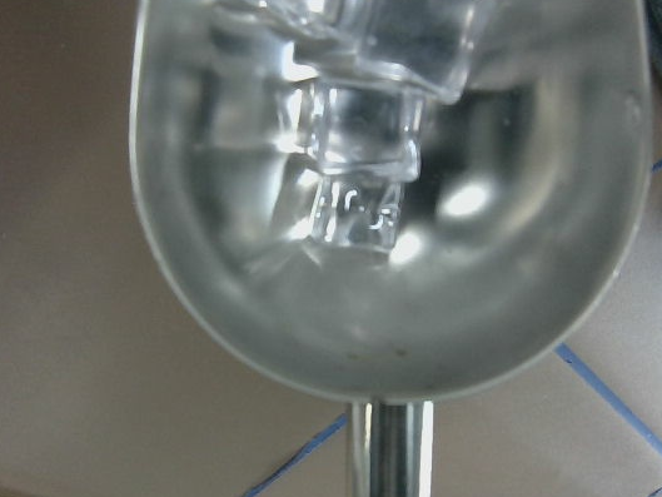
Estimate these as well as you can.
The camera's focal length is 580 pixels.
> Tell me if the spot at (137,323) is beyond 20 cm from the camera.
Yes.
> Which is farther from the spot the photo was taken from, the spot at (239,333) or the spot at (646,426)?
The spot at (646,426).
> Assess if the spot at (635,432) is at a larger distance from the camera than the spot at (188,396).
Yes.
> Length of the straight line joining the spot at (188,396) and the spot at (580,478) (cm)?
41.0 cm.
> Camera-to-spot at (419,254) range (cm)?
13.5 cm.
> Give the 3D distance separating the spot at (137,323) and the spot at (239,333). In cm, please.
25.6 cm.
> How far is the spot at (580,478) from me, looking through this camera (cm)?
57.2 cm.
